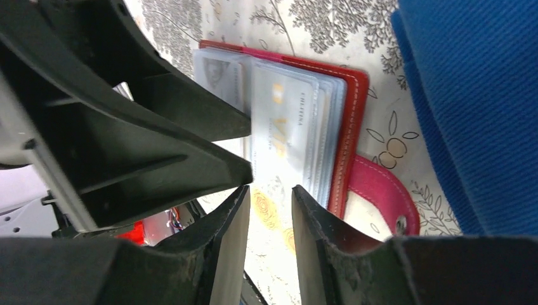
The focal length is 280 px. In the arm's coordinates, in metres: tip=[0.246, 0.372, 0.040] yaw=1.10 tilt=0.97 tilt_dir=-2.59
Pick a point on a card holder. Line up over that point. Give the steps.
Card holder: at (355, 77)
Spot straight below the gripper: (301, 176)
Error right in the picture ≈ 0.022 m
Error up in the picture ≈ 0.058 m
Picture right, in the arm's axes = (cos(yaw), sin(yaw)) = (cos(1.10), sin(1.10)) = (0.454, 0.891)
Picture up, in the arm's axes = (-sin(yaw), cos(yaw)) = (-0.891, 0.454)
Move = error right · picture right + error up · picture up = 0.022 · (0.454, 0.891) + 0.058 · (-0.891, 0.454) = (-0.042, 0.046) m
Target = tip + move = (0.246, 0.372) + (-0.042, 0.046) = (0.204, 0.418) m
Distance to move = √((-0.042)² + 0.046²) = 0.062 m
Lined up before moving (within 0.02 m)? 0.062 ≥ 0.02, so no
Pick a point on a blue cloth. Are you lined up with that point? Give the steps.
Blue cloth: at (467, 40)
Spot straight below the gripper: (301, 176)
Error right in the picture ≈ 0.073 m
Error up in the picture ≈ 0.077 m
Picture right, in the arm's axes = (cos(yaw), sin(yaw)) = (cos(1.10), sin(1.10)) = (0.454, 0.891)
Picture up, in the arm's axes = (-sin(yaw), cos(yaw)) = (-0.891, 0.454)
Move = error right · picture right + error up · picture up = 0.073 · (0.454, 0.891) + 0.077 · (-0.891, 0.454) = (-0.035, 0.100) m
Target = tip + move = (0.246, 0.372) + (-0.035, 0.100) = (0.211, 0.472) m
Distance to move = √((-0.035)² + 0.100²) = 0.106 m
Lined up (within 0.02 m)? 0.106 ≥ 0.02, so no
